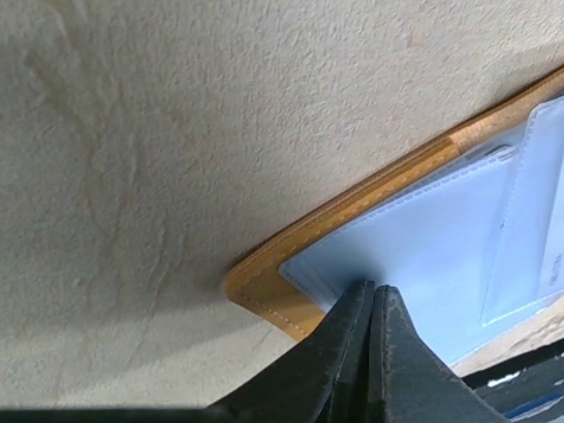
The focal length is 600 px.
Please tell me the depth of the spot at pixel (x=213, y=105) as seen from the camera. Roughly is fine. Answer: About 4 inches
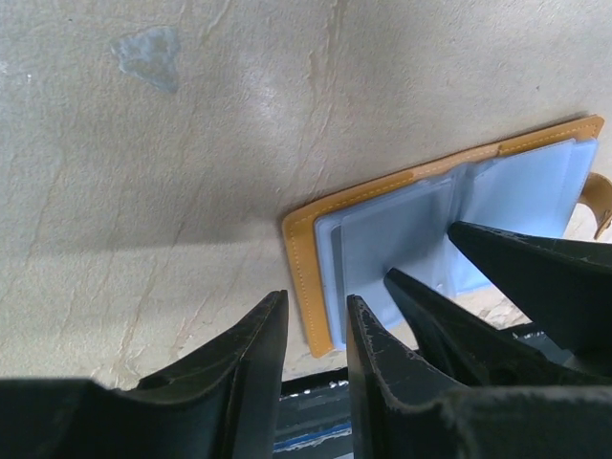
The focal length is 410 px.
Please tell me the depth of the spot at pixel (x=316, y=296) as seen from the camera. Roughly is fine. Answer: About 8 inches
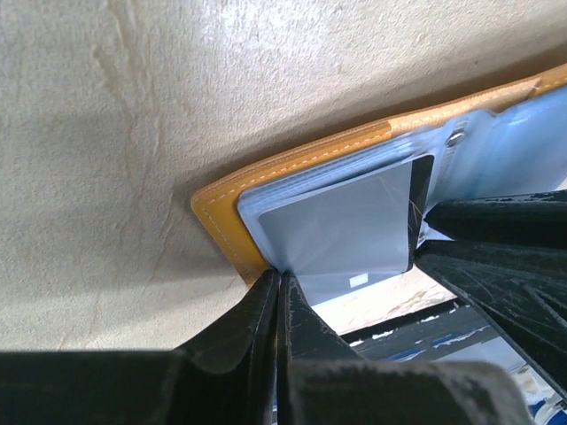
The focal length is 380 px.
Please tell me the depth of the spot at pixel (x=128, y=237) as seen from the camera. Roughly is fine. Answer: About 4 inches
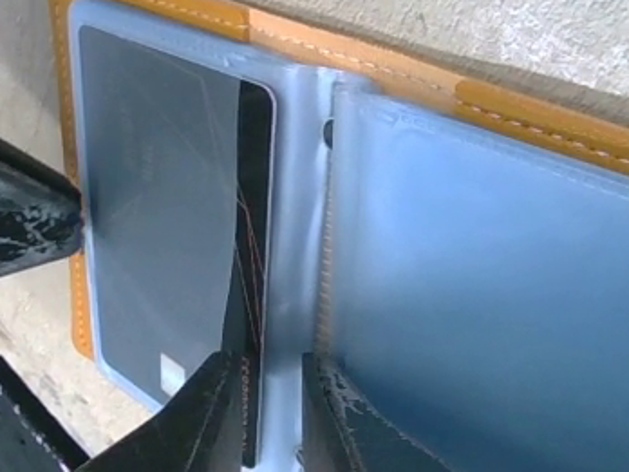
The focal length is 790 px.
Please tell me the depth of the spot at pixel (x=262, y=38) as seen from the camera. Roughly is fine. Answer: About 5 inches
